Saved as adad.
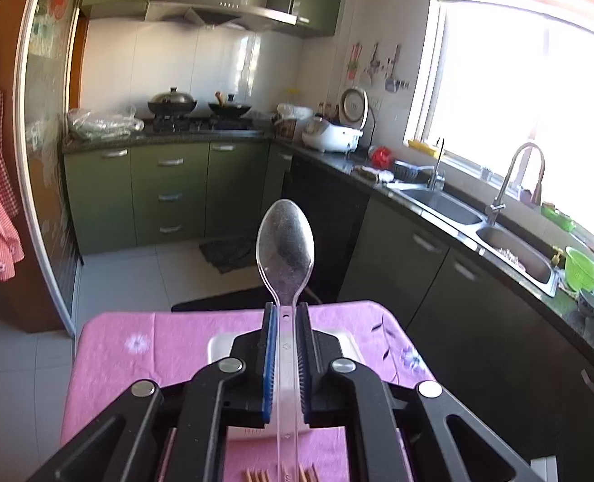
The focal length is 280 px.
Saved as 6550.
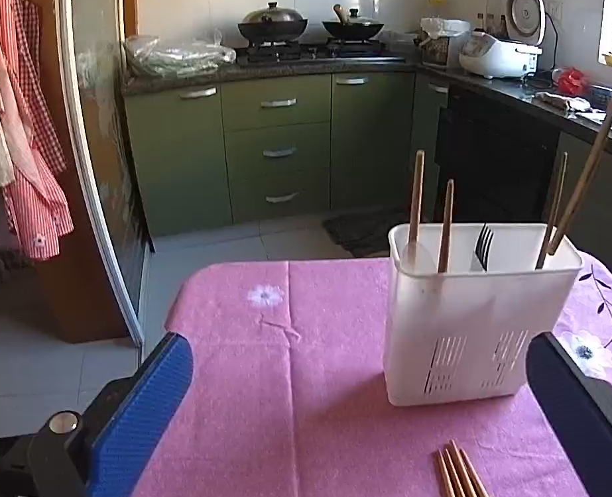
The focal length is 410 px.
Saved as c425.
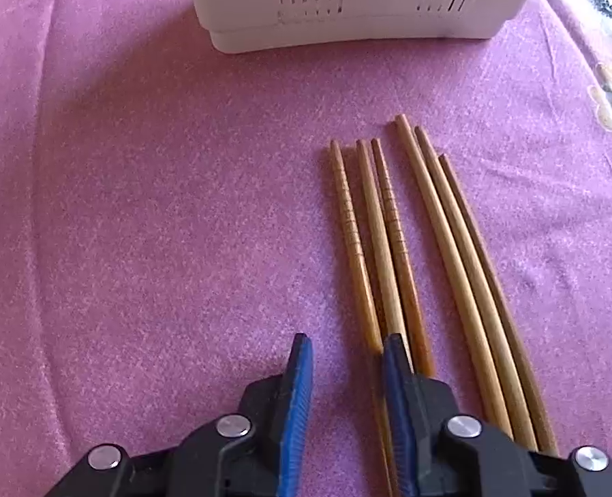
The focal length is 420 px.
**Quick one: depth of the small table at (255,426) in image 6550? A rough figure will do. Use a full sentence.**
The camera's distance to the small table at (255,426) in image 6550 comes out to 335 mm.

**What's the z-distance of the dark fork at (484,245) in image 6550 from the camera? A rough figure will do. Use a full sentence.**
The picture puts the dark fork at (484,245) in image 6550 at a depth of 297 mm.

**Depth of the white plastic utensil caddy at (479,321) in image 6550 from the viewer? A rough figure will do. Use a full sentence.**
The camera sees the white plastic utensil caddy at (479,321) in image 6550 at a depth of 274 mm.

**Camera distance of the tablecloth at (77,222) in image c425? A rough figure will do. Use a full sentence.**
In camera coordinates, the tablecloth at (77,222) in image c425 has a depth of 142 mm.

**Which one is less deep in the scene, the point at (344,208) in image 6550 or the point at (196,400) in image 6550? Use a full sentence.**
Between the point at (344,208) in image 6550 and the point at (196,400) in image 6550, the one more in the foreground is the point at (196,400) in image 6550.

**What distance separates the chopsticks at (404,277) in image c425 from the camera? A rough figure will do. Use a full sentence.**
Looking through the camera, the chopsticks at (404,277) in image c425 is about 137 mm away.

